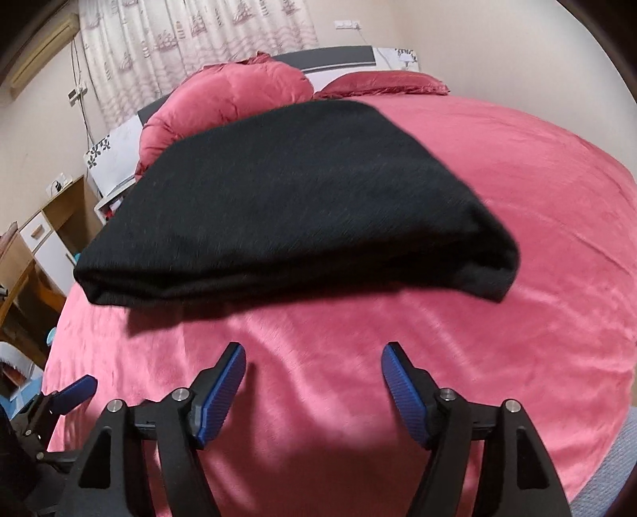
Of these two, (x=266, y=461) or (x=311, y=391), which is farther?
(x=311, y=391)

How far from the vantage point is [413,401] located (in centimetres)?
7.5

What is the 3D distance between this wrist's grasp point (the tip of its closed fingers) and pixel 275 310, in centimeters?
4.3

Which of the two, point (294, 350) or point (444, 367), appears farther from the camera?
point (294, 350)

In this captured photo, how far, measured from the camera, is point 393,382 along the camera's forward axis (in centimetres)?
9.8

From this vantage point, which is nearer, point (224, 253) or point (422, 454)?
point (422, 454)

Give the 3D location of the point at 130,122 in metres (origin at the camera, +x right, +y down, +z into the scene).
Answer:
(-1.286, -1.089, 1.101)

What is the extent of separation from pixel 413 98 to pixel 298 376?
3.492 ft

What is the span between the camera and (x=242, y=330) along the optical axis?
155 millimetres

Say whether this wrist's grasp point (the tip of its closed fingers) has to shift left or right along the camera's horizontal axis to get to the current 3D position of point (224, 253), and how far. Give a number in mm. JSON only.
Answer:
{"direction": "left", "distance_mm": 50}

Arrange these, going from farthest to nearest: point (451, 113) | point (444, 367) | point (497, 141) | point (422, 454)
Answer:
point (451, 113), point (497, 141), point (444, 367), point (422, 454)

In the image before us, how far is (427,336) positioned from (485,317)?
0.042 m

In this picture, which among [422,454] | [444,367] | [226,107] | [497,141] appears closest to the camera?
[422,454]

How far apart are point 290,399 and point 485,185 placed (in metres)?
0.263

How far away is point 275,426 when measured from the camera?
0.352ft

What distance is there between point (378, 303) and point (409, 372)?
0.065 metres

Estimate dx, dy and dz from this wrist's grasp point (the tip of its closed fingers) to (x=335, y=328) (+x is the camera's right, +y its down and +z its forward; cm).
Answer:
(1.2, -0.7, 1.4)

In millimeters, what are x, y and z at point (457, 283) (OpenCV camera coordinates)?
(93, 4, 140)

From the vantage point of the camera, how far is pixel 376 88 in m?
0.957

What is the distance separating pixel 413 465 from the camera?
7.9cm

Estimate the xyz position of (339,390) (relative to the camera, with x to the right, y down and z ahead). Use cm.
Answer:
(1.3, 5.8, 11.6)

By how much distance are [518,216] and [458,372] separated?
167 mm

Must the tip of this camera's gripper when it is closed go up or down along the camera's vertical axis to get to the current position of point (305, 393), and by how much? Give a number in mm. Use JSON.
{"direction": "down", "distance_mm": 24}

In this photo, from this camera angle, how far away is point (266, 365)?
0.134 meters

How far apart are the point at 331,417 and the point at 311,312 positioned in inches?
2.66

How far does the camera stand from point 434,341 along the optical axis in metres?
0.123

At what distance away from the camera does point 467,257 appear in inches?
5.29
